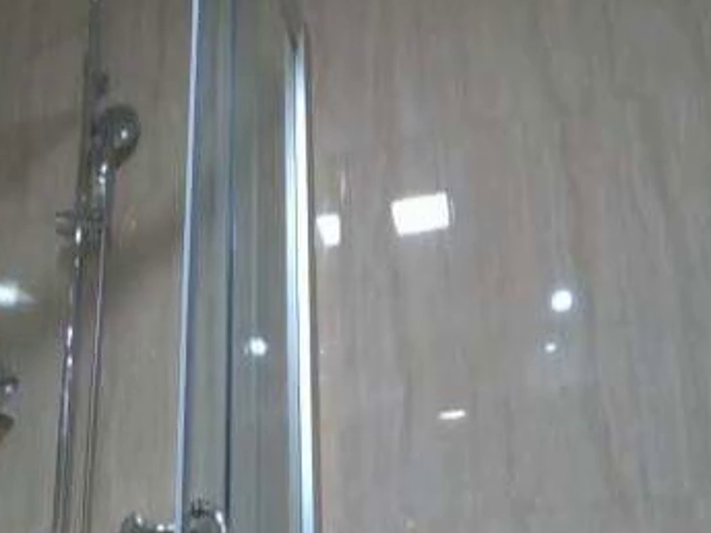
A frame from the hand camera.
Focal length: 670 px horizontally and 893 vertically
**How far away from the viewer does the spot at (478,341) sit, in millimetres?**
The camera is 1252 mm from the spot at (478,341).

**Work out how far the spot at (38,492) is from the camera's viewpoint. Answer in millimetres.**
Approximately 1316 mm.

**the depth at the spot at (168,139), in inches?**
The spot at (168,139) sits about 59.9 in away.

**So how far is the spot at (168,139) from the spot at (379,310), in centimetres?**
About 58.3 cm, straight-line.

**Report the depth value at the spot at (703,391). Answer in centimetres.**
Depth: 115.3 cm.

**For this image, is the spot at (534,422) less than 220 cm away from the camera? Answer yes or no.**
Yes.

